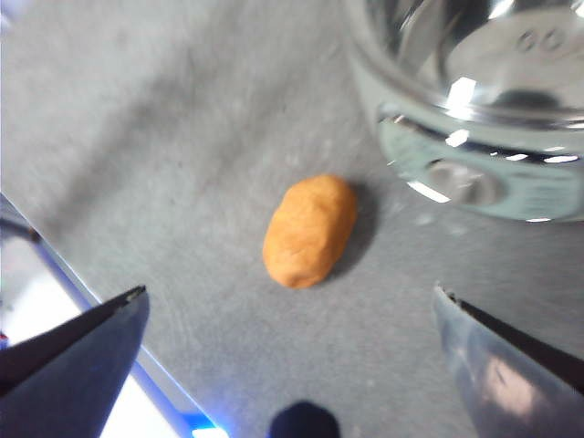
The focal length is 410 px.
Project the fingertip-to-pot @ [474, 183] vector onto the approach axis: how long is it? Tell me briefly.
Roughly 4.0 inches ahead of the tips.
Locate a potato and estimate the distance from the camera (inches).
[310, 229], 11.3 inches
